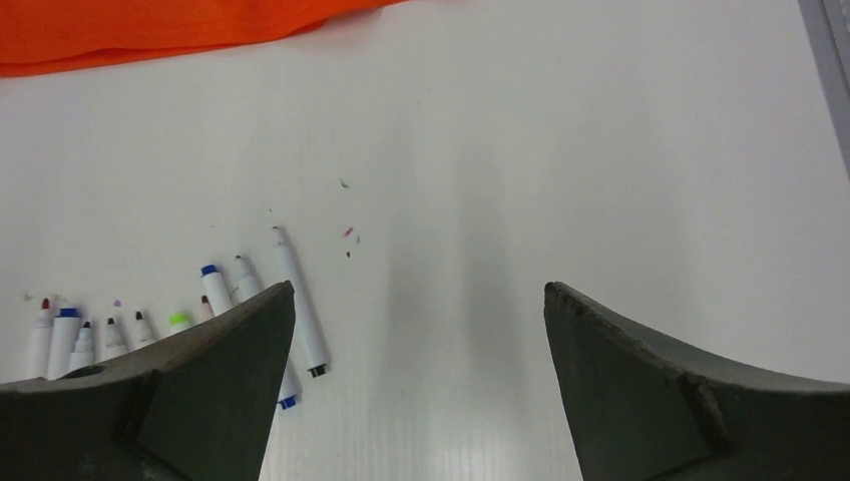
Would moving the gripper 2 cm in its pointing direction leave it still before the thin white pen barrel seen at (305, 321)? yes
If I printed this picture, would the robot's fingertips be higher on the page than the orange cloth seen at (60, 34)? No.
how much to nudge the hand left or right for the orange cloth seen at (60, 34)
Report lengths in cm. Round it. I'd say 22 cm left.
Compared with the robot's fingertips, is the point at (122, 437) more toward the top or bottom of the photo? The point at (122, 437) is closer to the bottom edge than the robot's fingertips.
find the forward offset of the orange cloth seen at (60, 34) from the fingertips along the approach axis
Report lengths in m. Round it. 0.18 m from the fingertips.
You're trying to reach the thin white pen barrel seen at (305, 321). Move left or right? Left, as far as I can tell.
